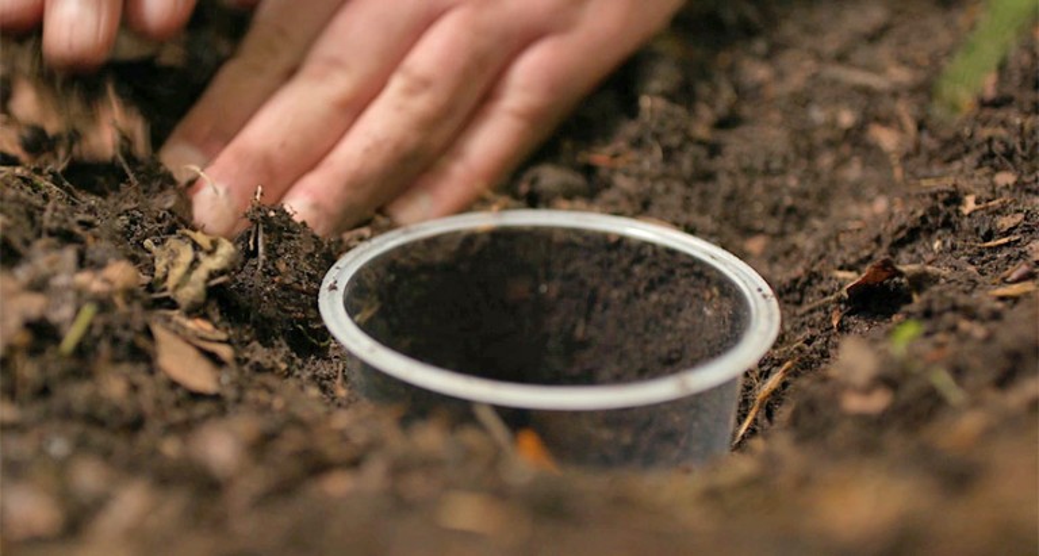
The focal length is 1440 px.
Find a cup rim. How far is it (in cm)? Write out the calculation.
Position in the image: (558, 392)
Opposite edges: (318, 303), (777, 328)
Size in the image = √((777 − 318)² + (328 − 303)²) = 460 px
Actual size ≈ 9.0 cm
Distance = focal length × actual size / size in the image = 1440 × 9.0 / 460 = 28.2 cm
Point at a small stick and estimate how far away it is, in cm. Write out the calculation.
Position in the image: (765, 397)
Opposite edges: (732, 444), (794, 357)
Size in the image = √((794 − 732)² + (444 − 357)²) = 107 px
Actual size ≈ 2.3 cm
Distance = focal length × actual size / size in the image = 1440 × 2.3 / 107 = 31.0 cm
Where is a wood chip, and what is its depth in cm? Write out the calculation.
Position in the image: (184, 363)
Opposite edges: (152, 332), (218, 391)
Size in the image = √((218 − 152)² + (391 − 332)²) = 89 px
Actual size ≈ 1.7 cm
Distance = focal length × actual size / size in the image = 1440 × 1.7 / 89 = 27.5 cm
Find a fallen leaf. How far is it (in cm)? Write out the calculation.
Position in the image: (190, 265)
Opposite edges: (154, 283), (230, 242)
Size in the image = √((230 − 154)² + (283 − 242)²) = 86 px
Actual size ≈ 1.8 cm
Distance = focal length × actual size / size in the image = 1440 × 1.8 / 86 = 30.1 cm
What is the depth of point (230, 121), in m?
0.356
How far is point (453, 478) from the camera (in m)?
0.236
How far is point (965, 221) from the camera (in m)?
0.341
